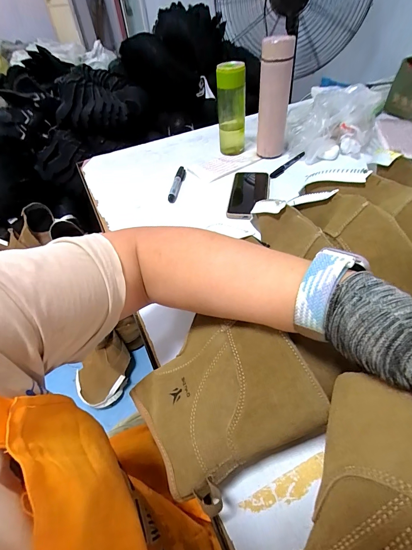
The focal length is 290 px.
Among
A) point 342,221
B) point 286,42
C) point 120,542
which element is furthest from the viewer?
point 286,42

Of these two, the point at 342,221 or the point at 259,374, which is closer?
the point at 259,374

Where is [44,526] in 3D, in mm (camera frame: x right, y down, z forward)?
(-90, 140, 161)

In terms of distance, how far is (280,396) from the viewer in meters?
0.237

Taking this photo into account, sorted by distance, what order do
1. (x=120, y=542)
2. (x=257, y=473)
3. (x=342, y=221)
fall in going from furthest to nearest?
(x=342, y=221) > (x=257, y=473) > (x=120, y=542)

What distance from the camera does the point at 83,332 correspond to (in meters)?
0.238

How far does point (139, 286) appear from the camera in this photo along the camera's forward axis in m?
0.284

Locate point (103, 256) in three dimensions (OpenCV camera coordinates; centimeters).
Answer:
(-9.1, -1.6, 25.6)

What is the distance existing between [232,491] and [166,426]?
0.089 metres

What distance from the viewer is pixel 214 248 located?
25.4 cm

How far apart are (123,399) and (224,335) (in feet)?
3.311

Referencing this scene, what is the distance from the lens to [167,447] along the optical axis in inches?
9.98

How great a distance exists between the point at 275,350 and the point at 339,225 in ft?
0.513

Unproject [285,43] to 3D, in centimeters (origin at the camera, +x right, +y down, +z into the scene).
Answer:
(16.1, -46.6, 58.1)

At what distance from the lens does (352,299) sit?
18.6 cm

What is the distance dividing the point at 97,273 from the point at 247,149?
0.674m

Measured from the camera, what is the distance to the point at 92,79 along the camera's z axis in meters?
1.613

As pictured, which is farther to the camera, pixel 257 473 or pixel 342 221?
pixel 342 221

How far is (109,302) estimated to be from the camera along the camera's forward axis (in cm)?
24.5

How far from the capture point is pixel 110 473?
235 mm

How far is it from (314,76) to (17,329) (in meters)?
1.619

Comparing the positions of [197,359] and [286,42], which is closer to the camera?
[197,359]

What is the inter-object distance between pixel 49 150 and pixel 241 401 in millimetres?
1788
